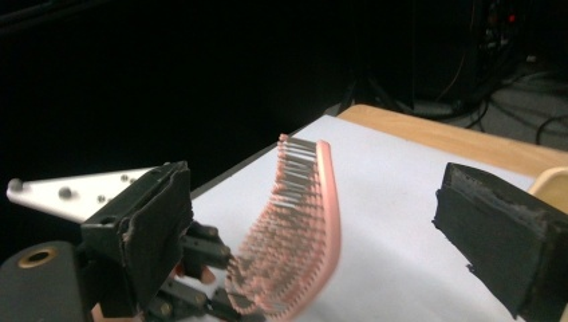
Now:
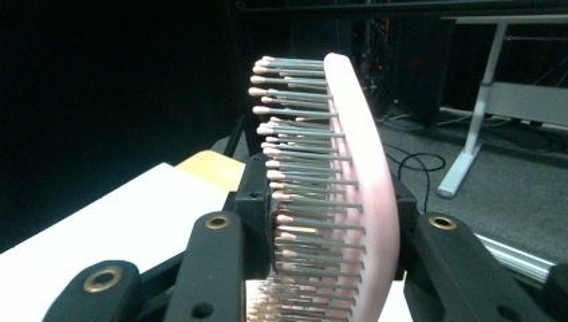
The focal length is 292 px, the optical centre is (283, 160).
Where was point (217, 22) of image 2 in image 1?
out of view
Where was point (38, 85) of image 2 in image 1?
[194, 60]
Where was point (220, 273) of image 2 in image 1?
on the gripper
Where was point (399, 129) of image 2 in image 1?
[535, 90]
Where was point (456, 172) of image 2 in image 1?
out of view
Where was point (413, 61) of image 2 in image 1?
[565, 3]
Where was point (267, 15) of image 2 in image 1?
out of view
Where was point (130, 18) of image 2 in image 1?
out of view
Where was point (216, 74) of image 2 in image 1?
[330, 41]
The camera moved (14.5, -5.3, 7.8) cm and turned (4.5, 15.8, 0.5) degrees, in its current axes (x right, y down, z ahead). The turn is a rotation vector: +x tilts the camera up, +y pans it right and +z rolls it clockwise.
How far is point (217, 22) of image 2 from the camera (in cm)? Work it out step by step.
In image 1: out of view, so can't triangulate
Estimated depth ≈ 134.3 cm
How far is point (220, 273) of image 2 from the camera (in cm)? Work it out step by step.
In image 1: it moves with the camera, so can't triangulate
Estimated depth ≈ 5.6 cm
